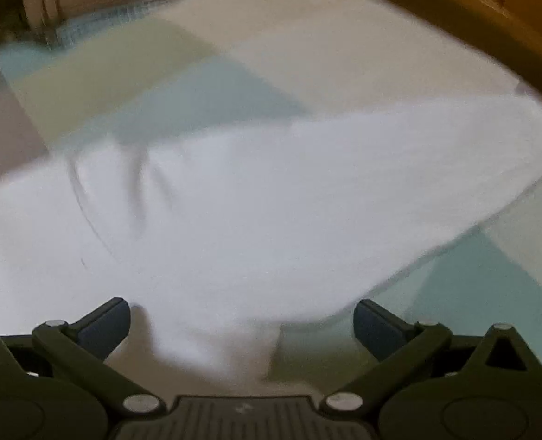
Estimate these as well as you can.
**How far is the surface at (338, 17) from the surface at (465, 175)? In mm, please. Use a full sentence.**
The 3D distance between the surface at (338, 17) and the surface at (465, 175) comes to 245 mm.

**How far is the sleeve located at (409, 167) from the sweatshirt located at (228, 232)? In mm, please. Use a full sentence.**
The 3D distance between the sleeve located at (409, 167) and the sweatshirt located at (228, 232) comes to 124 mm.

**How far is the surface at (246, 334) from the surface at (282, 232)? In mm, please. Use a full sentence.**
The 3D distance between the surface at (246, 334) and the surface at (282, 232) comes to 57 mm.

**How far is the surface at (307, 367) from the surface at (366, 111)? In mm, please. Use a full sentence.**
The 3D distance between the surface at (307, 367) and the surface at (366, 111) comes to 185 mm.

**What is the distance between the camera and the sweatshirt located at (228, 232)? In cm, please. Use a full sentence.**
Measured from the camera, the sweatshirt located at (228, 232) is 17.6 cm away.

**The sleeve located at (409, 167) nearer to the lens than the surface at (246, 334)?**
Nope

